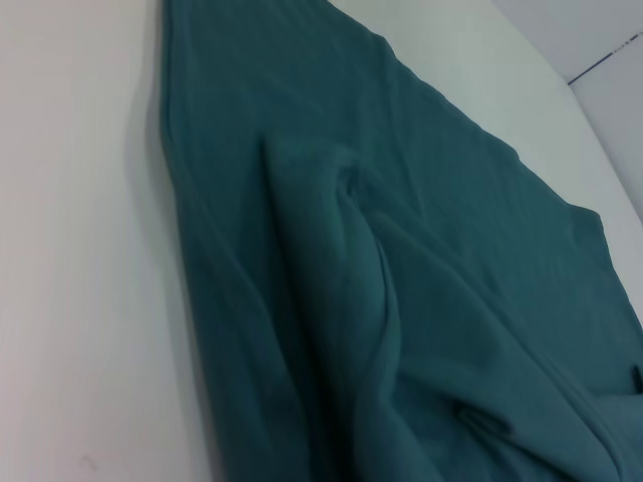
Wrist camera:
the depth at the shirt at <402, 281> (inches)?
11.9 in
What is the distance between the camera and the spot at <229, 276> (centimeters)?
22.1 cm
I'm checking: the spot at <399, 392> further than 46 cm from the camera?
no
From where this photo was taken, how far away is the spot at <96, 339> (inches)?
6.8 in
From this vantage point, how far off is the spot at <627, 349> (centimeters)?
52.3 cm
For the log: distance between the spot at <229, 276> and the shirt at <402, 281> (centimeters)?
11.0 cm
